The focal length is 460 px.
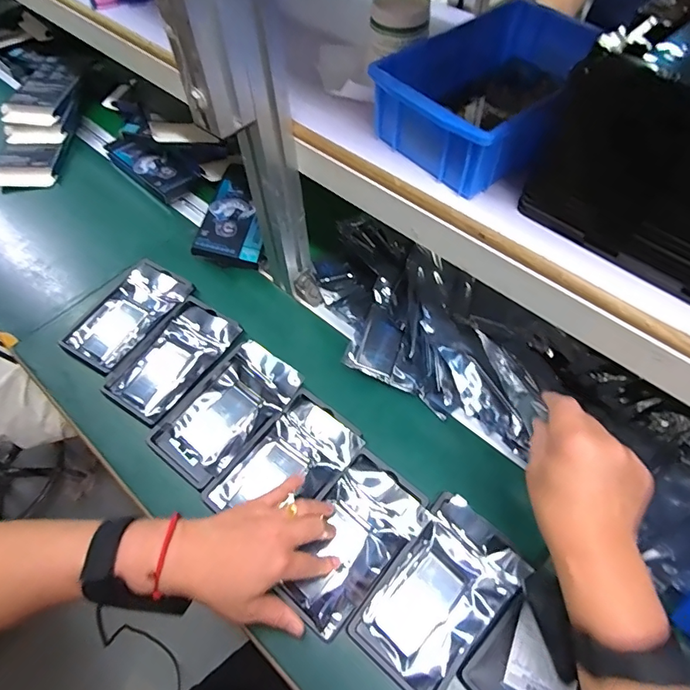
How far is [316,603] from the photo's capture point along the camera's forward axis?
0.421m

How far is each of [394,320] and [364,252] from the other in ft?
0.381

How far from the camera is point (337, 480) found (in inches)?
18.82

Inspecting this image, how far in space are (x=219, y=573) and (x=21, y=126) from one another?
82.7 centimetres

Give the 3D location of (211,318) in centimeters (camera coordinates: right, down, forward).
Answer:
(-17.0, -3.3, 58.3)

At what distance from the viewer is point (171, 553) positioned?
35.5 cm

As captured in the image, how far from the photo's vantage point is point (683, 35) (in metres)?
0.296

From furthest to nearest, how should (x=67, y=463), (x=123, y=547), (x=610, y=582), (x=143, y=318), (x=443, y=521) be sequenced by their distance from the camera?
(x=67, y=463) > (x=143, y=318) > (x=443, y=521) > (x=123, y=547) > (x=610, y=582)

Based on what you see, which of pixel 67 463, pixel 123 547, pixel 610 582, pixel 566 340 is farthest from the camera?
pixel 67 463

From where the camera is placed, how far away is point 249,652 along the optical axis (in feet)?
1.857

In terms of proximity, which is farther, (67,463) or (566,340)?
(67,463)

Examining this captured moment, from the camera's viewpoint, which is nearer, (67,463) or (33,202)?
(33,202)

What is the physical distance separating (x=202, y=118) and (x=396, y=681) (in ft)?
1.661

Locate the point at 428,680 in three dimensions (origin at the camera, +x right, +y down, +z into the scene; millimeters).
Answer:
(71, 286, 390)

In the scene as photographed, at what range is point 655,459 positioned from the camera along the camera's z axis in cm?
45.0

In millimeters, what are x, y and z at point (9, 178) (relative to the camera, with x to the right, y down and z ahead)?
(-542, -269, 741)

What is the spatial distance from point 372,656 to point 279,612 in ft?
0.316

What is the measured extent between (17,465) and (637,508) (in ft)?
4.236

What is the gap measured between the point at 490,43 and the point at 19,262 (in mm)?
662

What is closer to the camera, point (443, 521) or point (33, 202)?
point (443, 521)

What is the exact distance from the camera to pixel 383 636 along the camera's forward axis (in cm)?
41.1

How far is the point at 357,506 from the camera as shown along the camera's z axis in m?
0.470

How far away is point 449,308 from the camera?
540 millimetres
